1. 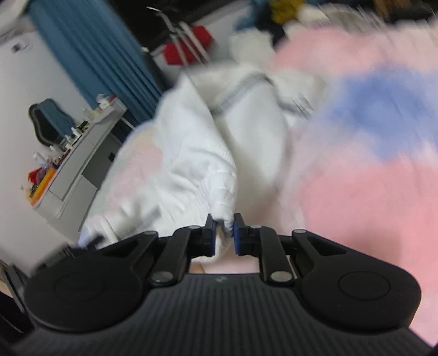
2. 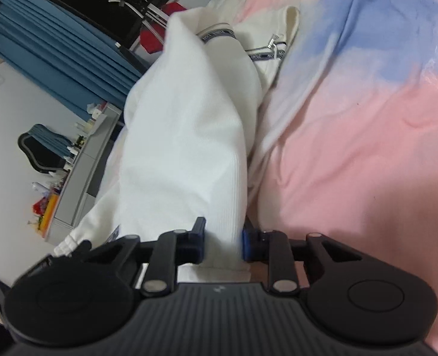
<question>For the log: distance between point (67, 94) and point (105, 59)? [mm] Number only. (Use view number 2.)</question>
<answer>598</answer>
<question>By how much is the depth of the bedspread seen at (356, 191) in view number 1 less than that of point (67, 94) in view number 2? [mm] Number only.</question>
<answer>1609</answer>
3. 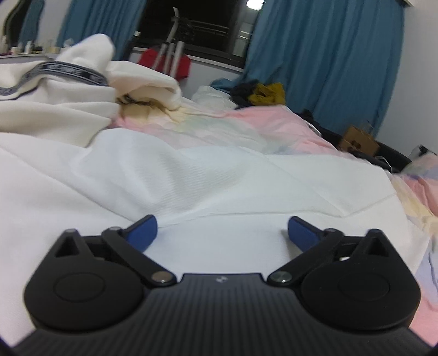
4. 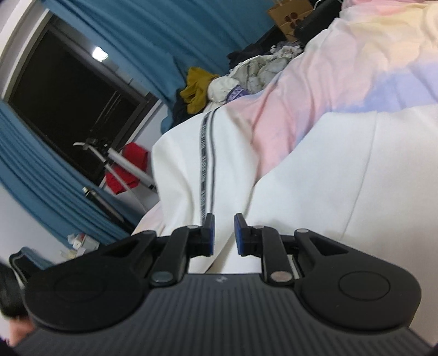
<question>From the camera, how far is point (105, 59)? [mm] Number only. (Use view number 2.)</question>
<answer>1663</answer>
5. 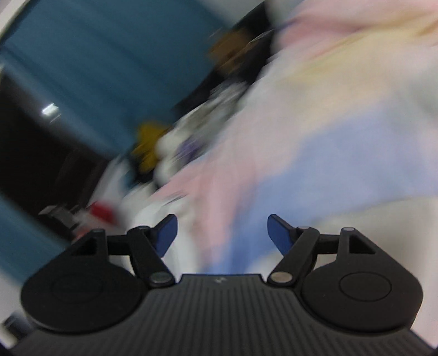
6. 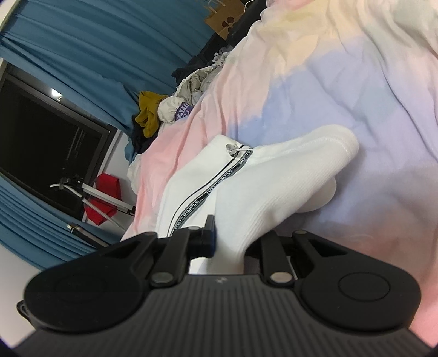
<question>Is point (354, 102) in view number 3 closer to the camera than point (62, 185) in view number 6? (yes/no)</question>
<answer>No.</answer>
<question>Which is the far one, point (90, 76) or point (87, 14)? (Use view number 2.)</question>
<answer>point (90, 76)</answer>
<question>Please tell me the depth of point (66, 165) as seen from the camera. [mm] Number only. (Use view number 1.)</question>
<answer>1158</answer>
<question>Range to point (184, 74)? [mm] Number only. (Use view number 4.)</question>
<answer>1280</answer>
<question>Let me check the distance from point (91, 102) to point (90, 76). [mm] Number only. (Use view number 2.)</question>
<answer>286</answer>
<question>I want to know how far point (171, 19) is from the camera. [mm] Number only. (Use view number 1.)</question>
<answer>1077</answer>
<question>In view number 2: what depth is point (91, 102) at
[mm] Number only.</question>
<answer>1934</answer>
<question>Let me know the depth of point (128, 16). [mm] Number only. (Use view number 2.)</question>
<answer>1413</answer>
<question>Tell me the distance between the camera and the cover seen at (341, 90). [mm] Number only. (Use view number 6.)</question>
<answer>190</answer>
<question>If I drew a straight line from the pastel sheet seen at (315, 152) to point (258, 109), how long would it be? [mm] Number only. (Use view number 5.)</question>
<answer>194</answer>
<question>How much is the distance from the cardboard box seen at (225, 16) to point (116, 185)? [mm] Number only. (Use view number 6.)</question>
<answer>1464</answer>
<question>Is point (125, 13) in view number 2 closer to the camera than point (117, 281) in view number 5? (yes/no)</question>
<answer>No.</answer>
